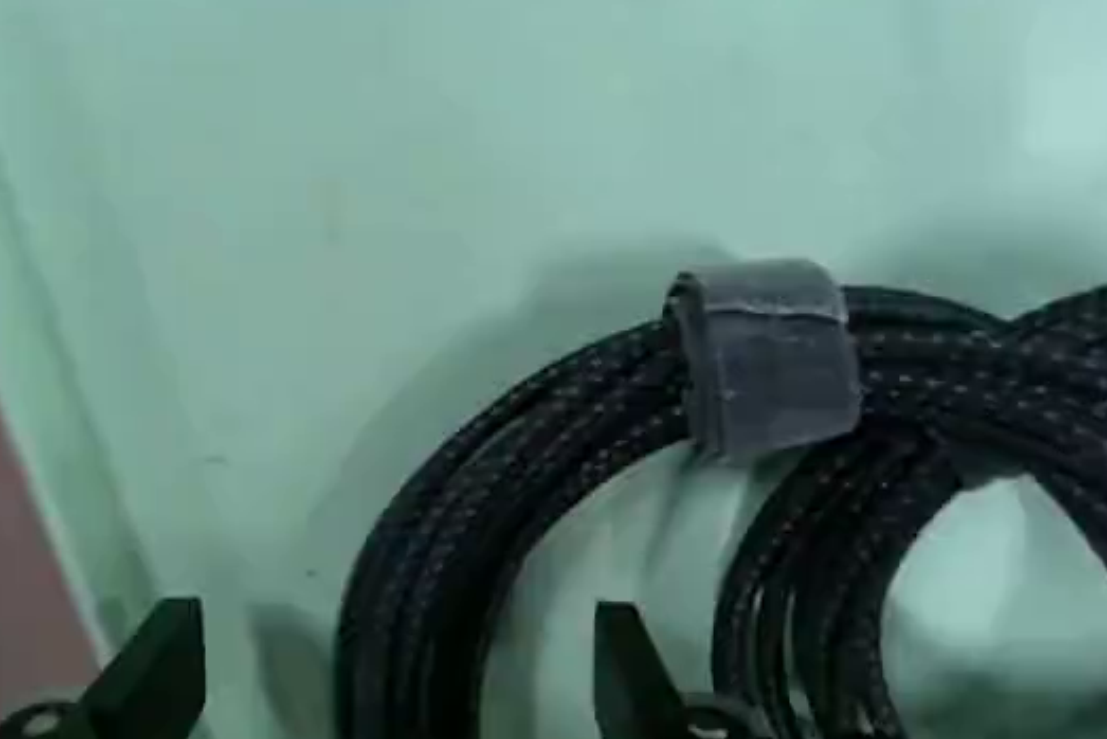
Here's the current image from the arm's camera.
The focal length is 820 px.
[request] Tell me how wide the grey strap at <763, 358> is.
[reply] 2.4 centimetres
